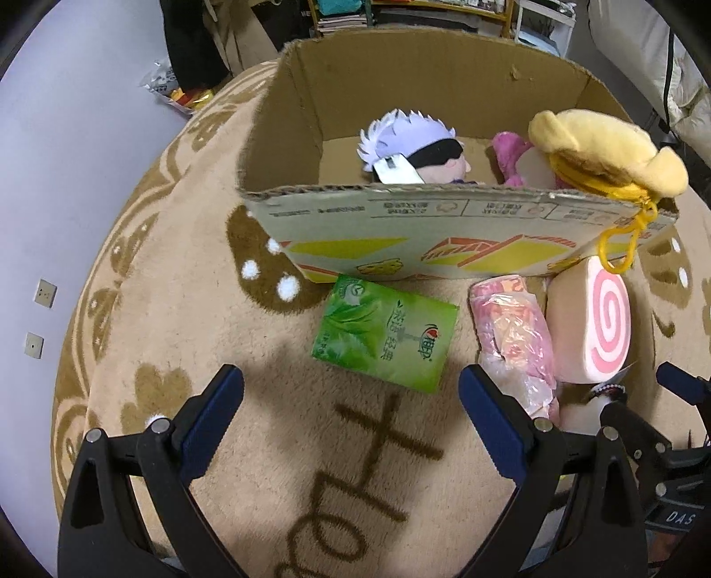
Question: Is the box at 445,231 nearer than 20 cm to the camera or not? Not visible? Then just say 'not visible'.
Answer: yes

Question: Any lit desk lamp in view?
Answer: no

Question: What's the depth of pixel 320,408 in this frame?
Answer: 16.9 cm

